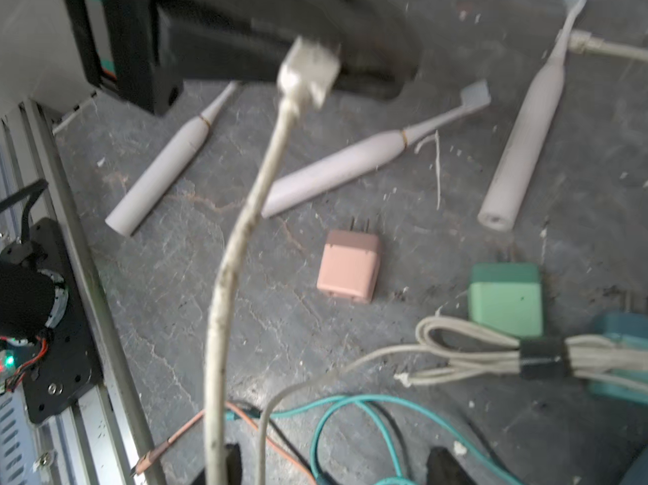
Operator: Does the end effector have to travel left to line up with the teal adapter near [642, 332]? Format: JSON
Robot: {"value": false}
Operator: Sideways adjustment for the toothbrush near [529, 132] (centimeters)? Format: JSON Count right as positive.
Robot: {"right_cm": 14.1}
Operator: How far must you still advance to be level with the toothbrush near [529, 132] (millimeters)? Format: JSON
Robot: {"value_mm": 204}
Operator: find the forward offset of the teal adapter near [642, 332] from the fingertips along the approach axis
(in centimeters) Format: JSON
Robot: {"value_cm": 9.4}
